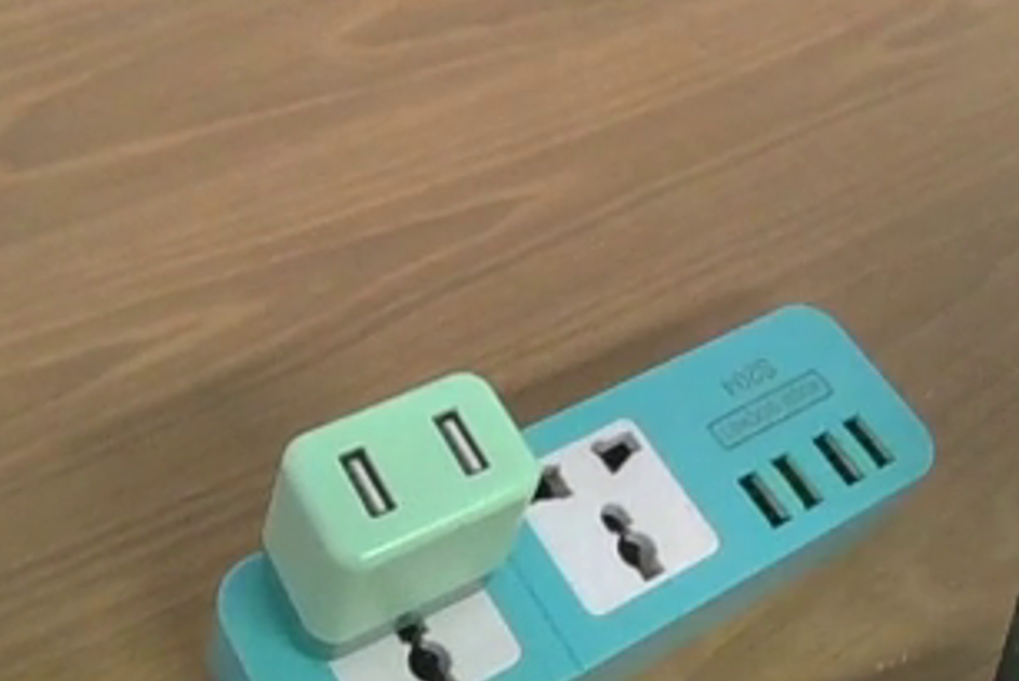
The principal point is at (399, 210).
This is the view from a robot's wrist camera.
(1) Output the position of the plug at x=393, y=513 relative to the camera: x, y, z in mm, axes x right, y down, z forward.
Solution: (-1, 49, 210)
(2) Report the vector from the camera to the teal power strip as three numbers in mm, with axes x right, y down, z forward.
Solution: (71, 54, 277)
